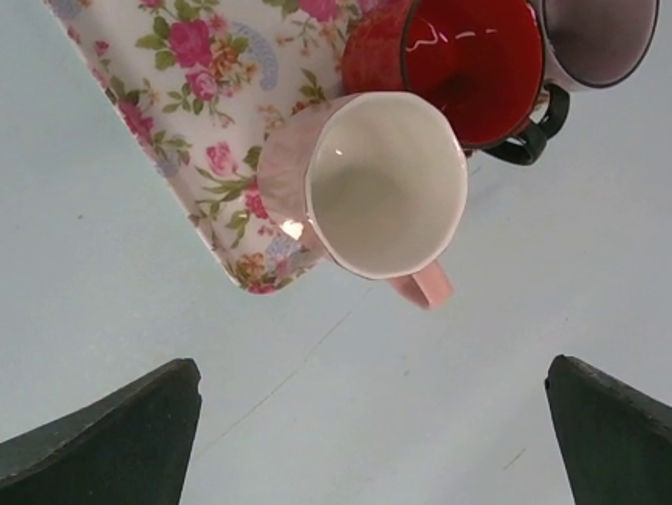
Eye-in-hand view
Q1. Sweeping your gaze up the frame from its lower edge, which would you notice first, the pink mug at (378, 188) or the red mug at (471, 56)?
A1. the pink mug

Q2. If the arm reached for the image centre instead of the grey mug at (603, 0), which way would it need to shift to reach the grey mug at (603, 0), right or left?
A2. right

